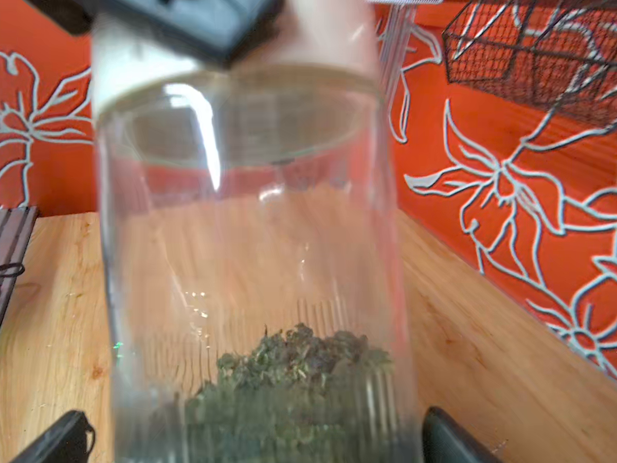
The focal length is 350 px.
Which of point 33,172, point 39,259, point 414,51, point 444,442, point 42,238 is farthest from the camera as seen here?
point 414,51

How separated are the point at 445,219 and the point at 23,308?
722 mm

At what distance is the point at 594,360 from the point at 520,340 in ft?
0.326

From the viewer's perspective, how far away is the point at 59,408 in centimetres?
31.7

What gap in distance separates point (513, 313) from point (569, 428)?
17.0 centimetres

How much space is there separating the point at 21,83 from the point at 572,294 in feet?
2.906

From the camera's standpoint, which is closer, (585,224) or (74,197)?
(585,224)

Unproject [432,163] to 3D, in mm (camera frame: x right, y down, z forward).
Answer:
(238, -127, 737)

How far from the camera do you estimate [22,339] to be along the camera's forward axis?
368 millimetres

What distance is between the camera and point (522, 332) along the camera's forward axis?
53.6 centimetres

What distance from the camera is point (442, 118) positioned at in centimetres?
70.5

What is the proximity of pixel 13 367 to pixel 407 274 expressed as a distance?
0.560m

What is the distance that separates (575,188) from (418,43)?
386mm

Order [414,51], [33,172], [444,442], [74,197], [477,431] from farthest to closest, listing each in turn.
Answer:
[414,51]
[74,197]
[33,172]
[477,431]
[444,442]

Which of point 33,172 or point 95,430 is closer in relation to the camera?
point 95,430

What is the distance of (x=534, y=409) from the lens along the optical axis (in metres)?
0.435

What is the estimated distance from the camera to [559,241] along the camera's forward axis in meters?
0.557

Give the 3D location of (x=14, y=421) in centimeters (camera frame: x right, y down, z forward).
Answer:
(-29.1, 17.6, 29.9)

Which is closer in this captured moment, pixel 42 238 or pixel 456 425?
pixel 456 425

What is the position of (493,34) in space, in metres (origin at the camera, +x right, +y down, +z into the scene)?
(0.280, -0.285, 0.590)

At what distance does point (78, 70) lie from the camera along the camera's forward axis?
525mm

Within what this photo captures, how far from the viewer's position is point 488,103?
2.046 ft

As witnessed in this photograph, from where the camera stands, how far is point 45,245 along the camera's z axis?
1.660ft
